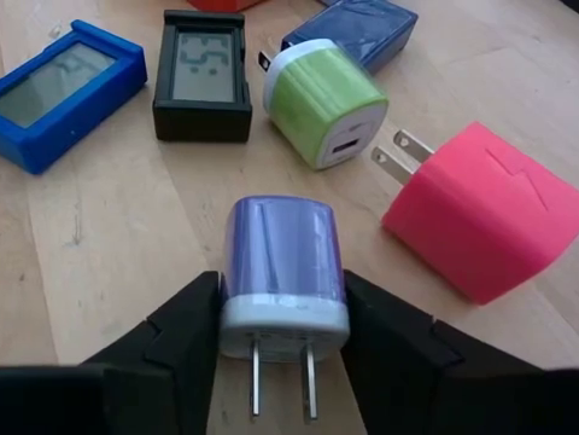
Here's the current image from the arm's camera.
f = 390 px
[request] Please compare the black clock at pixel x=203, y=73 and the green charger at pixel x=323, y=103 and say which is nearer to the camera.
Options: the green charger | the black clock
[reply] the green charger
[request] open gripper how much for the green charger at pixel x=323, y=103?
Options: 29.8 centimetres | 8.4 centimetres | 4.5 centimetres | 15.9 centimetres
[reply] 4.5 centimetres
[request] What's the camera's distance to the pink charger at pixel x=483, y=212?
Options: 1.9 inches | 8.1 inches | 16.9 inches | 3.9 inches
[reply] 3.9 inches
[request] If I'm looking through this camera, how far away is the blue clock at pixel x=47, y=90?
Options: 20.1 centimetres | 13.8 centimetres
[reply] 13.8 centimetres
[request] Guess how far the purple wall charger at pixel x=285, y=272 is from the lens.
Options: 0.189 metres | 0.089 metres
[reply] 0.089 metres
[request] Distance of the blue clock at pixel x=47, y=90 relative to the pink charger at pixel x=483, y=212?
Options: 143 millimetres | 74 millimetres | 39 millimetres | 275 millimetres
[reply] 143 millimetres
